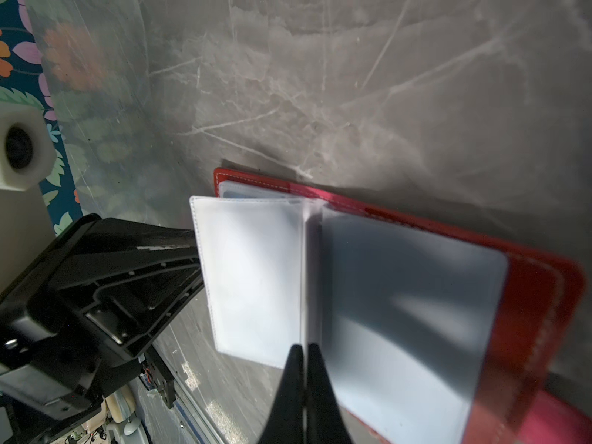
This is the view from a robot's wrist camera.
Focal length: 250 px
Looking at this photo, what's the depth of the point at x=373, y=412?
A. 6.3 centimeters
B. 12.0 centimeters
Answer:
B. 12.0 centimeters
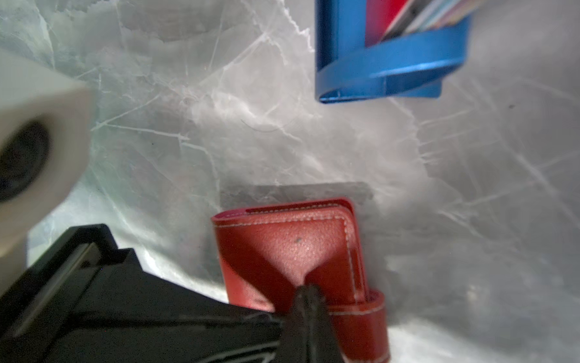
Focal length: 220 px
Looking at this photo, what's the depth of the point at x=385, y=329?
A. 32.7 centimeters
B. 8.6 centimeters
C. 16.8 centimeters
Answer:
B. 8.6 centimeters
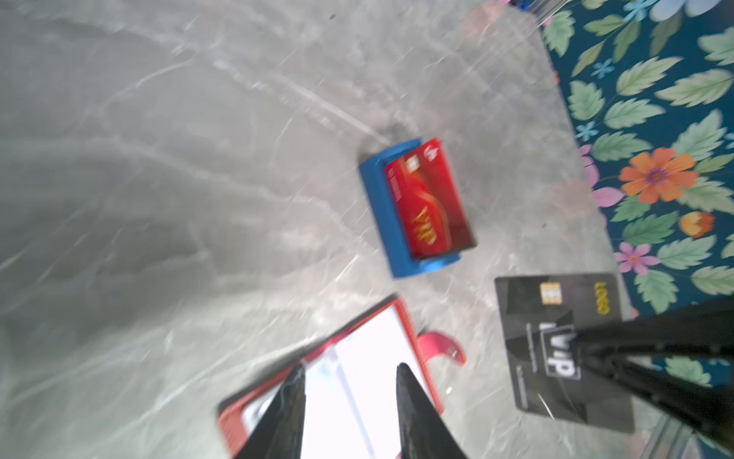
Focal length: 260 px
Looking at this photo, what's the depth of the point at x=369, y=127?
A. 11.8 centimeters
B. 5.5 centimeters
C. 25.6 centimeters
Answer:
C. 25.6 centimeters
